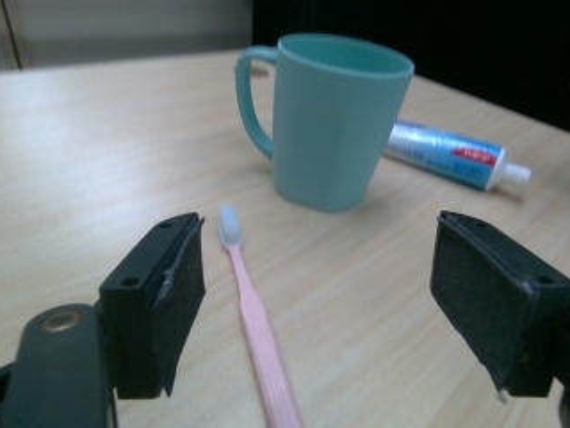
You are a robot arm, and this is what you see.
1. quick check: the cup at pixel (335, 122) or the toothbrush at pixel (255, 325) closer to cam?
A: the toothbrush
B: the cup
A
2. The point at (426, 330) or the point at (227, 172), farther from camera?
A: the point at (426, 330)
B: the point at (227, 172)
B
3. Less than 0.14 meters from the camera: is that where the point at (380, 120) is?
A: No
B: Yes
A
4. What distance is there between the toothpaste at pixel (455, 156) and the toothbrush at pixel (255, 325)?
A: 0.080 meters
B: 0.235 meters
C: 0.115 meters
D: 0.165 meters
B
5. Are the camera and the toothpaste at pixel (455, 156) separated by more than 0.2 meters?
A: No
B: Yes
B
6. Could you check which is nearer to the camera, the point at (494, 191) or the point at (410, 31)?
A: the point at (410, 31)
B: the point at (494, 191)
B
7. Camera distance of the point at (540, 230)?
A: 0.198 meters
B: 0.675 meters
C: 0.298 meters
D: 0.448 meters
C
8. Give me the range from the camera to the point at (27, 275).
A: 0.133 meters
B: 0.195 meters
B
